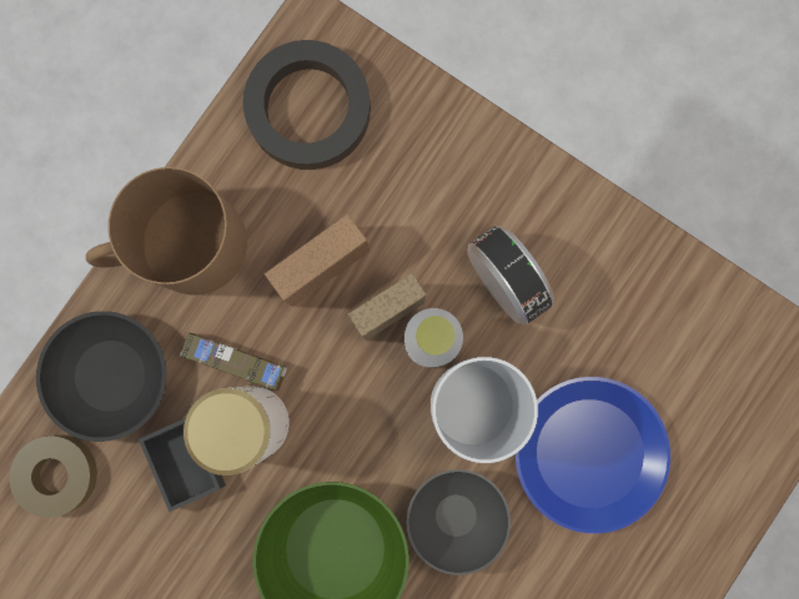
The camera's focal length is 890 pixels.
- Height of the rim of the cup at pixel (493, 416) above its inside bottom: 117 millimeters
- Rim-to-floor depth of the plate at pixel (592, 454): 11 millimeters
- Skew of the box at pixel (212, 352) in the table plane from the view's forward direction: 69 deg
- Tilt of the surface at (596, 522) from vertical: 58 deg
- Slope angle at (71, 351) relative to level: 36 deg
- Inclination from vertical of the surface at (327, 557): 90 deg
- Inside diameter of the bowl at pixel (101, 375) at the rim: 106 millimeters
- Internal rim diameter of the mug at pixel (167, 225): 92 millimeters
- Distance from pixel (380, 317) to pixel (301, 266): 82 millimeters
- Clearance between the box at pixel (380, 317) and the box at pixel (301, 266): 42 millimeters
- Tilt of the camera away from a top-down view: 5 deg
